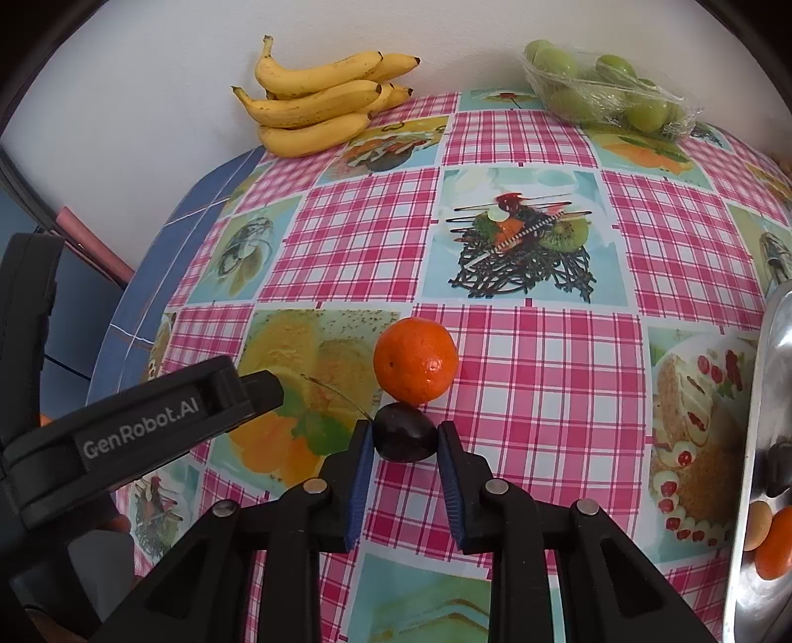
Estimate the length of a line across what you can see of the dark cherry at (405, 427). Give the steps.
True size ≈ 2.5 cm
Edge pixels: (405, 403), (405, 463)
Size in pixels = 463 − 403 = 60 px
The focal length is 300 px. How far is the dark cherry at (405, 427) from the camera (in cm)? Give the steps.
Depth = focal length × true size ÷ size in pixels = 300 × 2.5 ÷ 60 = 12.5 cm
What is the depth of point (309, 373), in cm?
16.9
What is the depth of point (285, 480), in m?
0.15
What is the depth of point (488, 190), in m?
0.18
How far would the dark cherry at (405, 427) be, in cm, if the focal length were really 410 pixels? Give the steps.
Depth = focal length × true size ÷ size in pixels = 410 × 2.5 ÷ 60 = 17.1 cm
